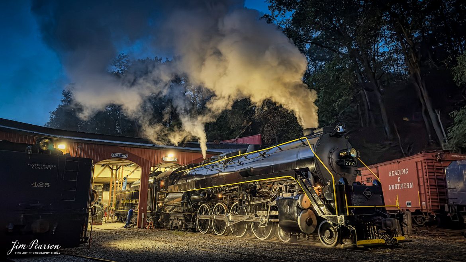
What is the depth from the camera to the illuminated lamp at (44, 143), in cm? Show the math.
Edge pixels: (36, 144), (53, 144)
True span parallel to the image plane ≈ 36.7 cm
Span in pixels = 53 - 36 = 17 px
Focal length ≈ 310 px
Depth = focal length * true span / span in pixels = 310 * 36.7 / 17 = 669.2 cm
